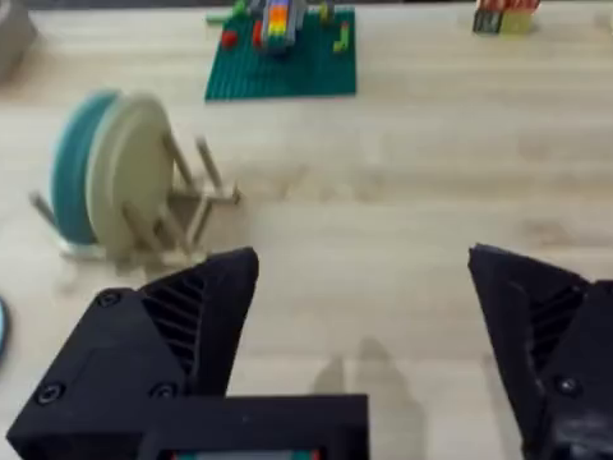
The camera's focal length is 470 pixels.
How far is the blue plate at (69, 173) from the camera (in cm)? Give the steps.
Actual span ≈ 9.9 cm
Edge pixels: (68, 240), (91, 97)
Span in pixels = sqrt((91 - 68)^2 + (240 - 97)^2) = 145 px
Distance = focal length * actual span / span in pixels = 470 * 9.9 / 145 = 32.1 cm
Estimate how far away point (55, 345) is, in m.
0.345
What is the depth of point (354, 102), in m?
0.485
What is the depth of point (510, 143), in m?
0.441
